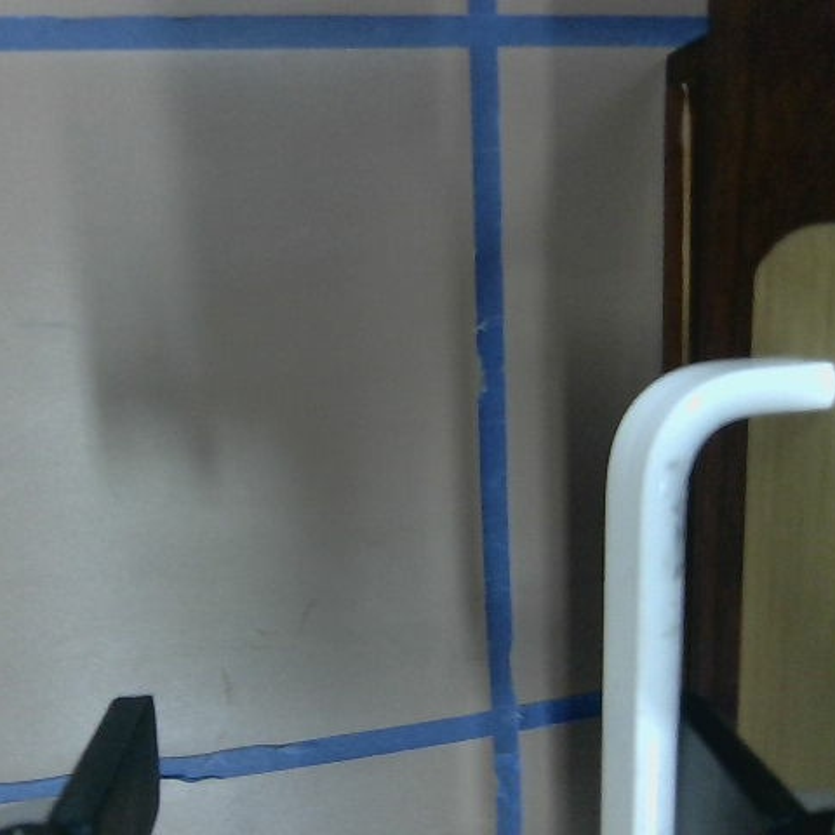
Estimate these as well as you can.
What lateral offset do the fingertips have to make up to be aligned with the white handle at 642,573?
Estimate: 4.5 cm to the right.
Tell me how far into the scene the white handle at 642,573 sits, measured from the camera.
I'd estimate 15.2 cm.
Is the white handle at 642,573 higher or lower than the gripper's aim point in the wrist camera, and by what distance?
A correction of 3.0 cm up.
